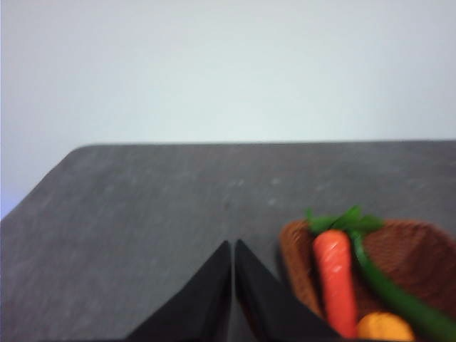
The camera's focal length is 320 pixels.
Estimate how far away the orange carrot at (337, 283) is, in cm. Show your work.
Real size ≈ 3.0 cm
Edge pixels: (321, 285), (351, 282)
Apparent size = √((351 - 321)² + (285 - 282)²) = 30 px
Distance = focal length · real size / apparent size = 320 · 3.0 / 30 = 32.0 cm
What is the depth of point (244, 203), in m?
0.557
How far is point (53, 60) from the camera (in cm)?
69.3
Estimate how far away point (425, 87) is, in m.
0.779
